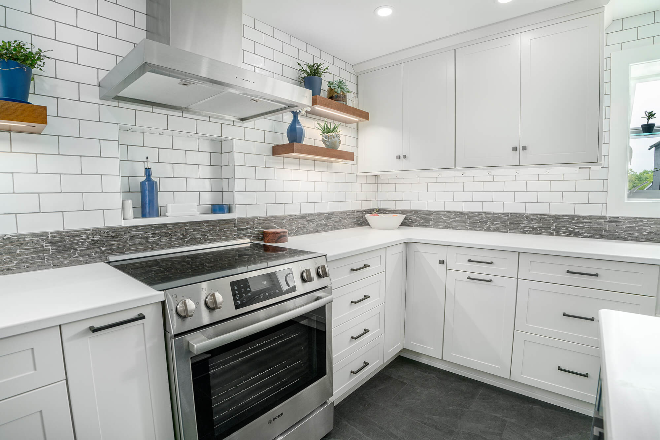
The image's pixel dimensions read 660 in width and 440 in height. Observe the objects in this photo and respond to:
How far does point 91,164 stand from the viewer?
165 centimetres

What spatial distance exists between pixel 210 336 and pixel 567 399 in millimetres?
2182

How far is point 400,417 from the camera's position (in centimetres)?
197

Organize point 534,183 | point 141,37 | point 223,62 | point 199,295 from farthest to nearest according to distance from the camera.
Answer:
point 534,183
point 141,37
point 223,62
point 199,295

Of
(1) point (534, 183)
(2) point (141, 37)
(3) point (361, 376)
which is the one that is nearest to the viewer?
(2) point (141, 37)

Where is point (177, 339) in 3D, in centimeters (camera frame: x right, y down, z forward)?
(-55, 43, 120)

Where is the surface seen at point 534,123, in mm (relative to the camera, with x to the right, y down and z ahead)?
(1478, -697, 2398)

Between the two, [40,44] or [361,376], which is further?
[361,376]

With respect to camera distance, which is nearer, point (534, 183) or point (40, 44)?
point (40, 44)

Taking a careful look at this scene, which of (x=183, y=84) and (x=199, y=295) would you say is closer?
(x=199, y=295)

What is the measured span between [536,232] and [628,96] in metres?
1.12

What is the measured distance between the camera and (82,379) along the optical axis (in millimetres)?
1063

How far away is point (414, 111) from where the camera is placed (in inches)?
116

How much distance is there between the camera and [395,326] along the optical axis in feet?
8.33

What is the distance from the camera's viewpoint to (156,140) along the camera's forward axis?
6.45ft

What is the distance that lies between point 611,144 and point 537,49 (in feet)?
2.88

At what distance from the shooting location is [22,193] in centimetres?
147

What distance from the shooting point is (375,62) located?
3.11m

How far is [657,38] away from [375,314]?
2.70 meters

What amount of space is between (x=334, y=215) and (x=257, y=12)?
5.50 ft

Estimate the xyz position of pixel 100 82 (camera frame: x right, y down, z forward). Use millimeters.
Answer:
(-1138, -682, 1645)

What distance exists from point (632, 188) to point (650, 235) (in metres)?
0.35

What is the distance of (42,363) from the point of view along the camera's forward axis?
992mm
